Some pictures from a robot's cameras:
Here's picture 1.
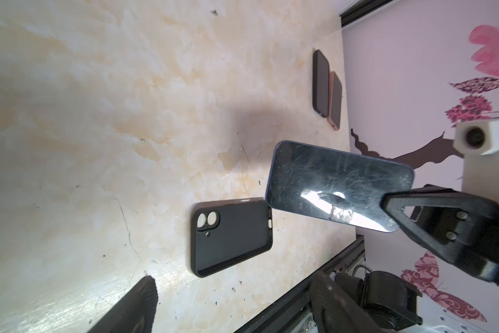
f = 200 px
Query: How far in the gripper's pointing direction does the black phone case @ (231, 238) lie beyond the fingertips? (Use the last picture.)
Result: 0.146 metres
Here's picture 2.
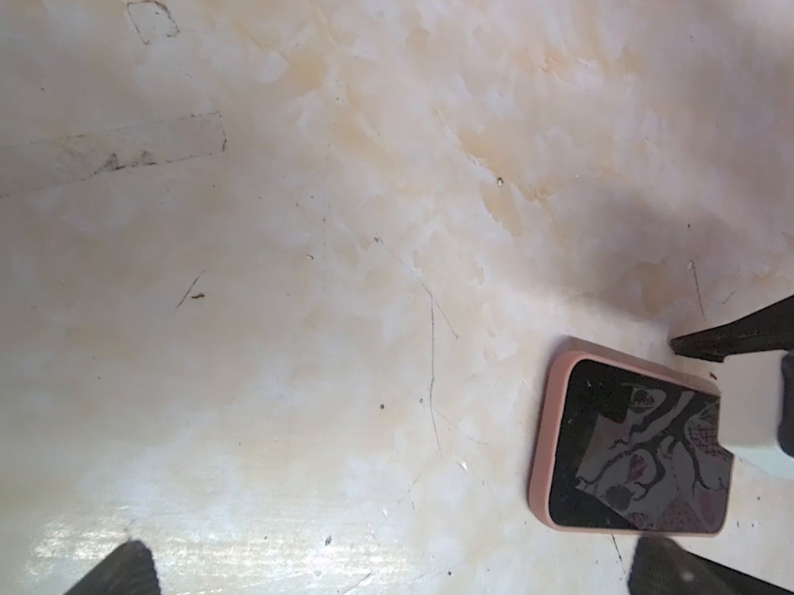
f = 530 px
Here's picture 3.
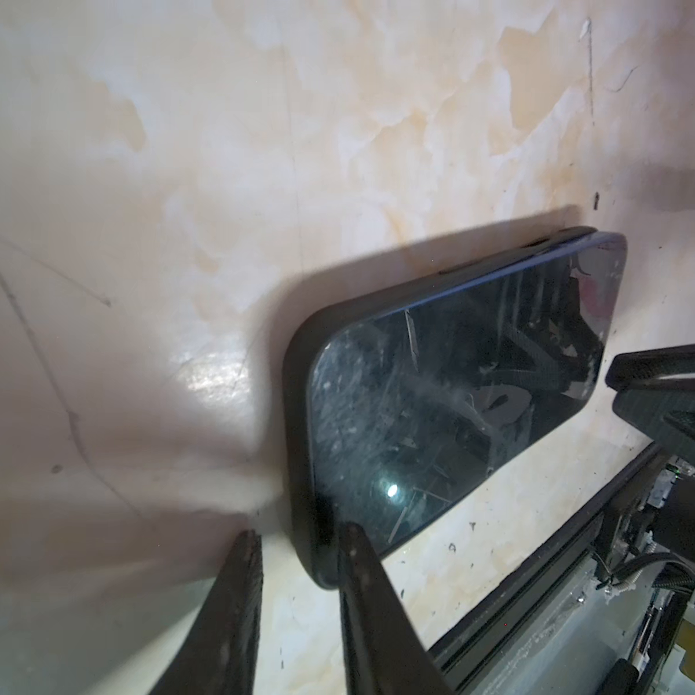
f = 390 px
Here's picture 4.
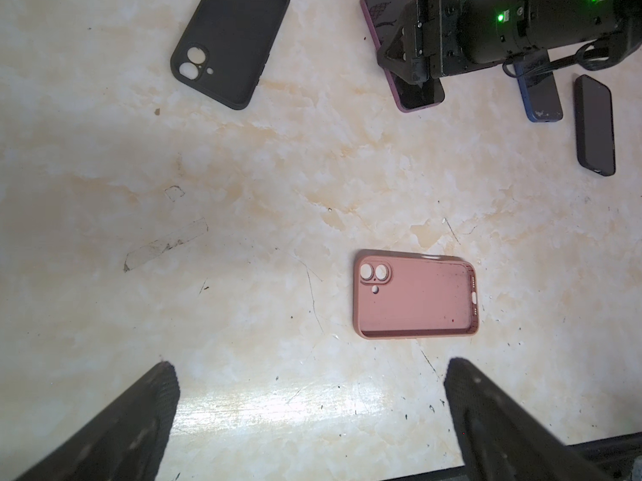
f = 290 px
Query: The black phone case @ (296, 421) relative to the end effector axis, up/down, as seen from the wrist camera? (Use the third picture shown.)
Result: 0.033 metres up
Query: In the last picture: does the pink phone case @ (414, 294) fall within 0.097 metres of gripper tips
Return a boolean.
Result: false
